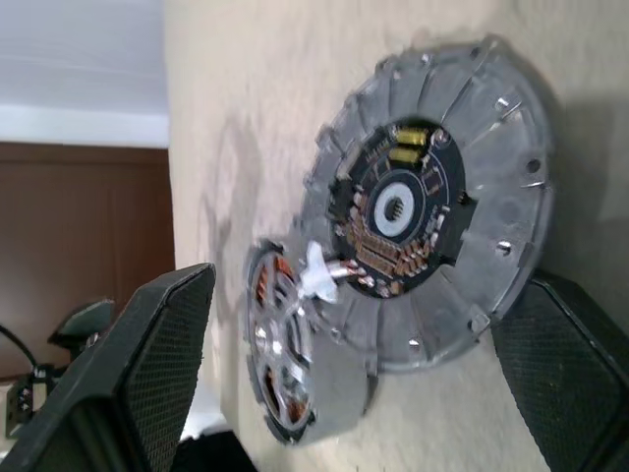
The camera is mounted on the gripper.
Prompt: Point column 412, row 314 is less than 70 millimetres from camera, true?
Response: No

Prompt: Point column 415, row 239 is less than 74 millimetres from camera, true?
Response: No

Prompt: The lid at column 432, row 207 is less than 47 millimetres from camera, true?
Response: No

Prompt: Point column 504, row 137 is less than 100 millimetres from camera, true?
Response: Yes

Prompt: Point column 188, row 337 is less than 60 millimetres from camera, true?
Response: No

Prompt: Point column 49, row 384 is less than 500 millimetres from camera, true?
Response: Yes

